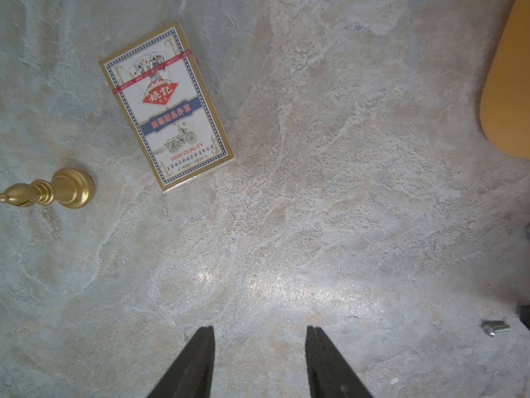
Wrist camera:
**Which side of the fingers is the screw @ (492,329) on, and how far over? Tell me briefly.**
Probably 211 mm to the right.

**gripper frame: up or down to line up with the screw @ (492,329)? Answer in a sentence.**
It's down in the gripper's frame.

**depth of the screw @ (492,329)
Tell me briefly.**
About 204 mm.

